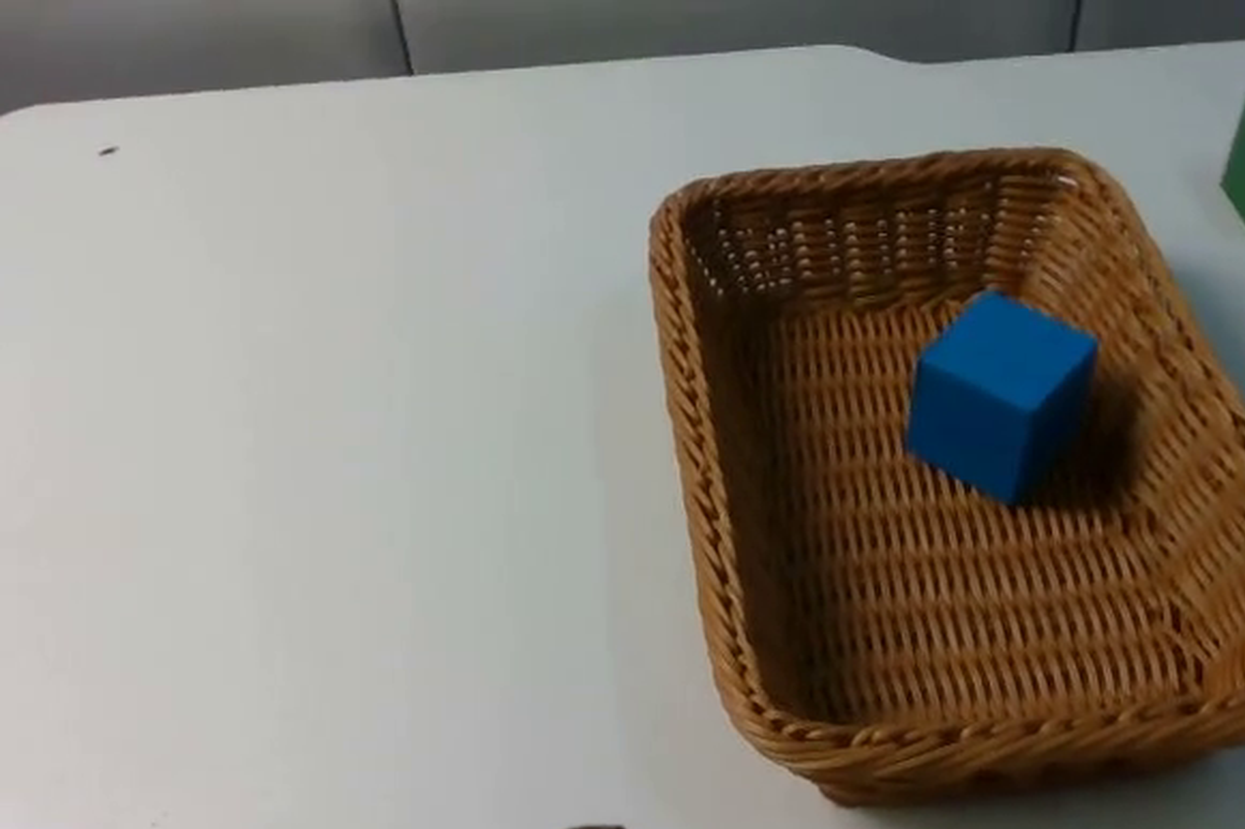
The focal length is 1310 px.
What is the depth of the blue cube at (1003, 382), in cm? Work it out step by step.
Physical size ≈ 7.0 cm
Endpoints: (959, 478), (1036, 311)
Apparent size = √((1036 - 959)² + (478 - 311)²) = 184 px
Depth = focal length · physical size / apparent size = 1310 · 7.0 / 184 = 49.8 cm
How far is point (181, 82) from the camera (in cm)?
82.0
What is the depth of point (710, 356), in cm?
52.9
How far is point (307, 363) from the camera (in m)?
0.603
